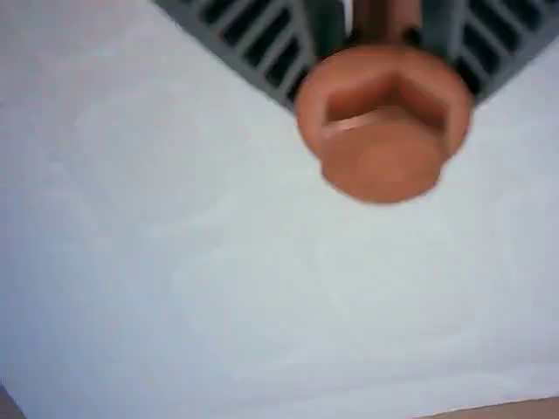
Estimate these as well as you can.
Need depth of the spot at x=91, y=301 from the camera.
0.207 metres
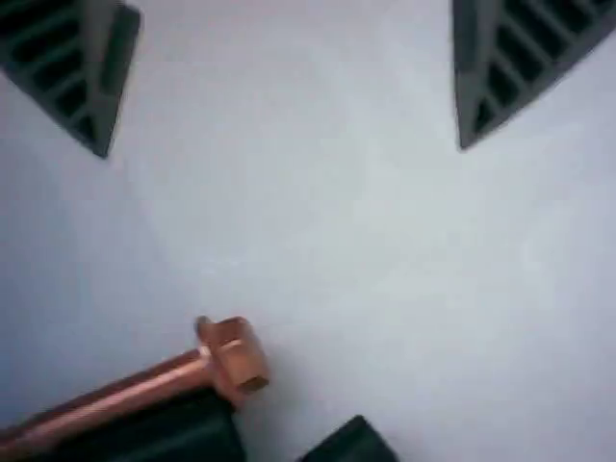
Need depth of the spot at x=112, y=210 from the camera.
0.212 metres
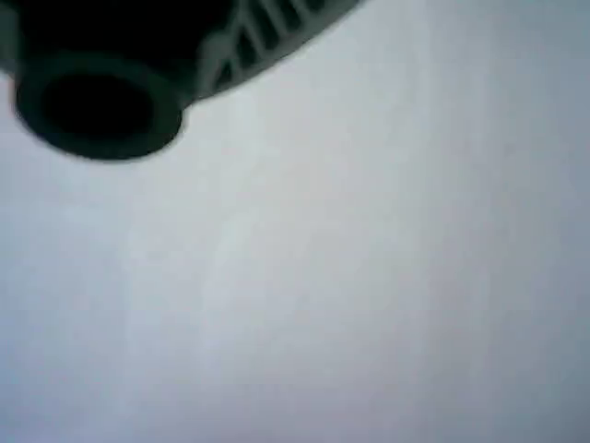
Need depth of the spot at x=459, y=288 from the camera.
0.249 metres
